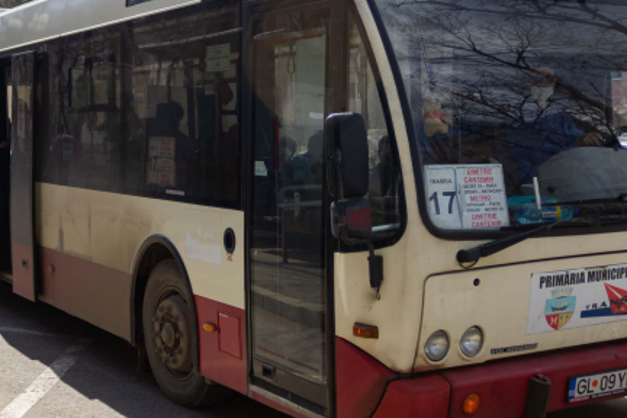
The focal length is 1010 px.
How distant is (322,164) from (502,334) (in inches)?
46.1

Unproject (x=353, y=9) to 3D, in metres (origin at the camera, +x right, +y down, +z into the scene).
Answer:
(0.18, -0.91, 4.56)

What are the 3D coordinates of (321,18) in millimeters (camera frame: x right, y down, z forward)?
(39, -920, 4840)

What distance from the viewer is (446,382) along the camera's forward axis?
14.3 feet

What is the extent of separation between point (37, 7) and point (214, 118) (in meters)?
3.69

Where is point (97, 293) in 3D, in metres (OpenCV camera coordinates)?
(-1.59, 0.63, 7.60)

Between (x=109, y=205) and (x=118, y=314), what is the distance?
78cm

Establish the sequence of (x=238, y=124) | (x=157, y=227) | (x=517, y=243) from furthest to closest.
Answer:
(x=157, y=227), (x=238, y=124), (x=517, y=243)

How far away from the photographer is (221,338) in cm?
578

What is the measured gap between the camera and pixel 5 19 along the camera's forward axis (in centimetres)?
962

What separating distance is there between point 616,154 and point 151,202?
10.2 feet

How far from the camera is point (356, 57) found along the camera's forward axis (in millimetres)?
4576

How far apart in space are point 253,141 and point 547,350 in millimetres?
1897

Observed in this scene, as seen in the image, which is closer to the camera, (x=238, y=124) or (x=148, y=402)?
(x=238, y=124)

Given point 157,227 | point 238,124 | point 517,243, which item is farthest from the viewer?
point 157,227

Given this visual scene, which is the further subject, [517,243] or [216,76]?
[216,76]

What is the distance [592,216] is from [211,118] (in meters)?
2.33

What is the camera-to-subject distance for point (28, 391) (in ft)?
23.2

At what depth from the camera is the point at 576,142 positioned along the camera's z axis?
4.79 metres

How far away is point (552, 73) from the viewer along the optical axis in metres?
4.79

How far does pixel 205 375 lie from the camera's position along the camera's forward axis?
598cm

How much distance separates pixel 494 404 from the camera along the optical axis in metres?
4.48

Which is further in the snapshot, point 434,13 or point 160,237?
point 160,237
